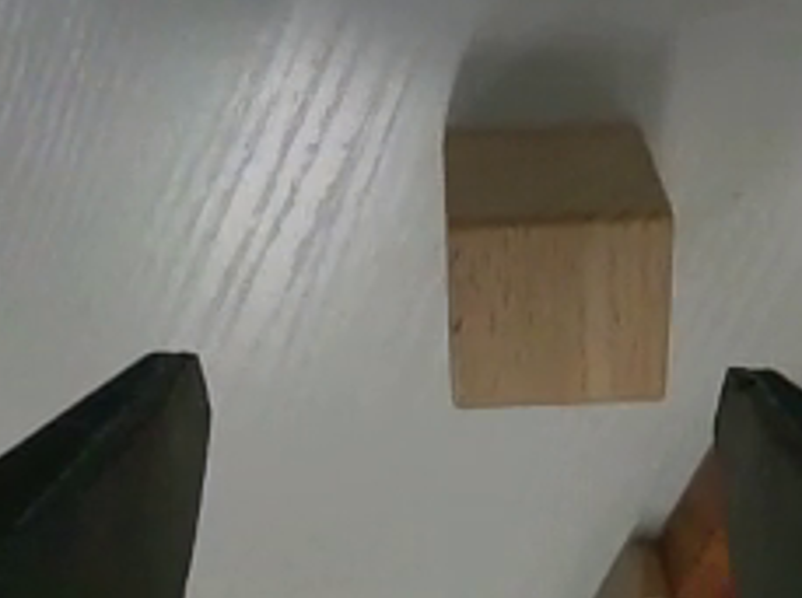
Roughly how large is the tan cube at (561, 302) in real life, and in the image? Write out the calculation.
Actual size ≈ 3.9 cm
Endpoints: (556, 131), (564, 404)
Apparent size = √((564 − 556)² + (404 − 131)²) = 273 px
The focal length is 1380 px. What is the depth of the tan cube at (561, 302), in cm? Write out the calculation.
Distance from the camera = focal length × actual size ÷ apparent size = 1380 × 3.9 ÷ 273 = 19.7 cm
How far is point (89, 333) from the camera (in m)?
0.216
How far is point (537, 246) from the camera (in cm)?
18.0
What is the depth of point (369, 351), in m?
0.221
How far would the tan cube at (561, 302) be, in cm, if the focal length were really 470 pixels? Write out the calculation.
Distance from the camera = focal length × actual size ÷ apparent size = 470 × 3.9 ÷ 273 = 6.7 cm
